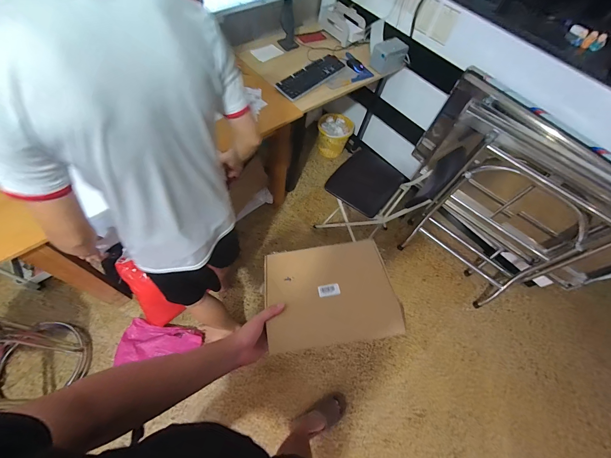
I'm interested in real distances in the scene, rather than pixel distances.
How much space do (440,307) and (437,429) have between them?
2.014 feet

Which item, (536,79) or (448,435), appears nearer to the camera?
(536,79)

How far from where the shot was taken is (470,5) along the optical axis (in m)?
1.21

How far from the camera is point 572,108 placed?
3.831ft

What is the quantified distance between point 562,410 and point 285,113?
2.04 meters

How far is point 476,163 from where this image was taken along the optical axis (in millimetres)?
1307

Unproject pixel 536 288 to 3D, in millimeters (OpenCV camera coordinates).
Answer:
(1437, 370, 1733)

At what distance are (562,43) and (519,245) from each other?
897 mm

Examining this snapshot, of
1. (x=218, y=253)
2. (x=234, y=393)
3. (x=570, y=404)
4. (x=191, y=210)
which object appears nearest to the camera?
(x=191, y=210)

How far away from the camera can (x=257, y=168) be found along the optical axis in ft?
4.96

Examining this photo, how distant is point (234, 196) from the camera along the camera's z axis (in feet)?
4.84

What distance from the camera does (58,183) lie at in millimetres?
510

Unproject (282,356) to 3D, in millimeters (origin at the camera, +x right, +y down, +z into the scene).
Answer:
(-115, 648, 1413)

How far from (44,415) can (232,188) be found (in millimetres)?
1177

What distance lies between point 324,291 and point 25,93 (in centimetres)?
61.2

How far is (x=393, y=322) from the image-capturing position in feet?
2.30

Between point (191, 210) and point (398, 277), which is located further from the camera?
point (398, 277)

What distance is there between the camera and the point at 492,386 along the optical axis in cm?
148.7

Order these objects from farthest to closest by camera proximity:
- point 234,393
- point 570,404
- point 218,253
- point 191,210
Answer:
point 570,404 > point 234,393 > point 218,253 > point 191,210

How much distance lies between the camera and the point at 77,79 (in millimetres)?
411

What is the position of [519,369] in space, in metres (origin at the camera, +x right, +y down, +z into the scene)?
(1.178, 0.776, 1.536)

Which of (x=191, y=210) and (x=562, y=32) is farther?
(x=562, y=32)

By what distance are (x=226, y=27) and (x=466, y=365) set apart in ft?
8.24
